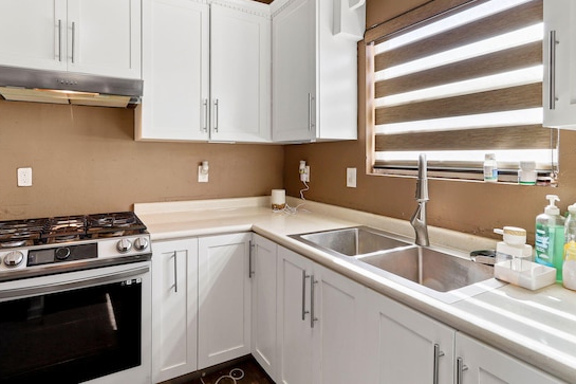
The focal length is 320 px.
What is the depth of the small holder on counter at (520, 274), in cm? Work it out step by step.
Opposite edges: (494, 265), (554, 282)
True size ≈ 20.5 cm
Apparent size = √((554 - 494)² + (282 - 265)²) = 62 px
Depth = focal length × true size / apparent size = 320 × 20.5 / 62 = 105.8 cm
